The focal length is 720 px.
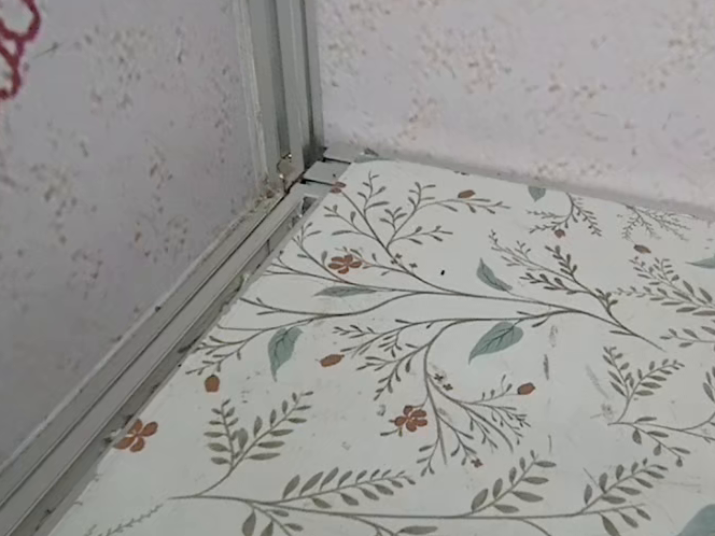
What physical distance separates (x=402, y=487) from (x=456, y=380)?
59 millimetres

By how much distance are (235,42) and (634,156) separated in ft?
0.833

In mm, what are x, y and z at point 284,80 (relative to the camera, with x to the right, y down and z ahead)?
(-45, -113, 499)

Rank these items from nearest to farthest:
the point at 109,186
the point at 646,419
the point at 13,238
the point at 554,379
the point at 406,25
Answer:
the point at 646,419
the point at 554,379
the point at 13,238
the point at 109,186
the point at 406,25

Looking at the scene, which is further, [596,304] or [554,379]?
[596,304]

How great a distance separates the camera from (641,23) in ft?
1.330

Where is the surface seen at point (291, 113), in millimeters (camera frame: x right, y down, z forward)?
(-42, -95, 509)

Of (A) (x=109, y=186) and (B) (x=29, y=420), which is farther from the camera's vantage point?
(A) (x=109, y=186)

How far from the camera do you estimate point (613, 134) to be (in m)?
0.442

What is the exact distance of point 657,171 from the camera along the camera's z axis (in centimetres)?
44.1

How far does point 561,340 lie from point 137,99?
244 mm

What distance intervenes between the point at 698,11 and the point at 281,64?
0.254m

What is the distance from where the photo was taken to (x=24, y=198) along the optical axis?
13.32 inches

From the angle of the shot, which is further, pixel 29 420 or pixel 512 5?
pixel 512 5

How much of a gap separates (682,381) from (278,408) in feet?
0.567

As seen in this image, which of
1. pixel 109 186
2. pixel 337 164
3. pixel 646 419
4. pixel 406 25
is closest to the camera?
pixel 646 419

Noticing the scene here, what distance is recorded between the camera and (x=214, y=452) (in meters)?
0.282

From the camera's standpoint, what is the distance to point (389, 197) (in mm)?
427

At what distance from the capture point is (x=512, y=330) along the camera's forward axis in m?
0.330

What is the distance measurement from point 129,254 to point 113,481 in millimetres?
162

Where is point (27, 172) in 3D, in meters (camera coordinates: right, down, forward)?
(-0.142, -0.037, 0.340)

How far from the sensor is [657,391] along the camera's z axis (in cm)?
29.3

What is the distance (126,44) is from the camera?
0.385m
